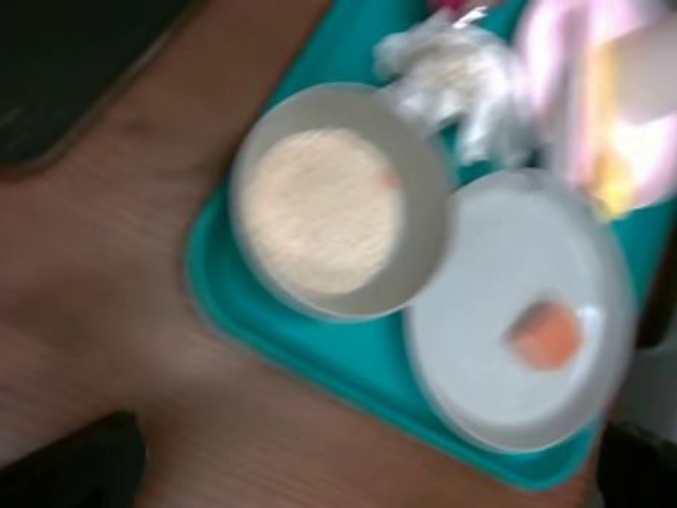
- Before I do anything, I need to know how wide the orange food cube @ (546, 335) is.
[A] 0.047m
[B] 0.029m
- [A] 0.047m
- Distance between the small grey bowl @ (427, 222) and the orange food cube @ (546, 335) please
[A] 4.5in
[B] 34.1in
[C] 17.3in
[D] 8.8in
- [A] 4.5in
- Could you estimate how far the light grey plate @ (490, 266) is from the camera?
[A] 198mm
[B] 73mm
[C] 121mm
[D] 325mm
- [D] 325mm
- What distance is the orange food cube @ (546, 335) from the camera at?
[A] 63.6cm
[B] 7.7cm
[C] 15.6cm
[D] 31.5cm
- [D] 31.5cm
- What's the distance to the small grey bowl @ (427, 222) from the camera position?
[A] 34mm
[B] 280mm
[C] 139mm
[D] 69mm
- [B] 280mm
